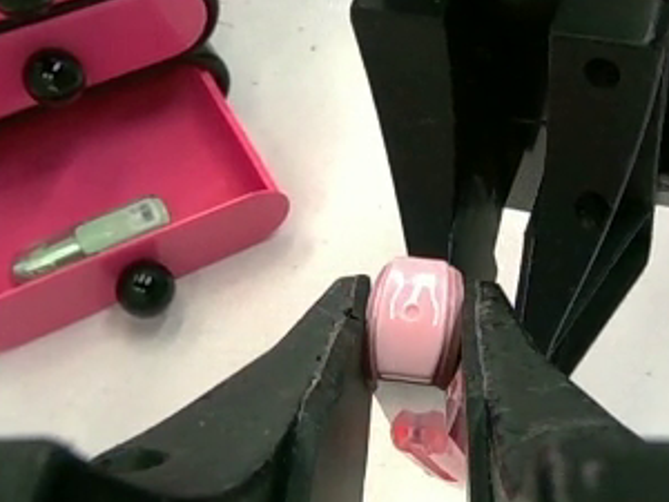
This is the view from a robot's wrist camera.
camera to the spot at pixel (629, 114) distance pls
6.4 inches

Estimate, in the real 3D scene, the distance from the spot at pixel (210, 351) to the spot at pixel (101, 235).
3.4 inches

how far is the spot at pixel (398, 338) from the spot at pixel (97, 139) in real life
17.8 inches

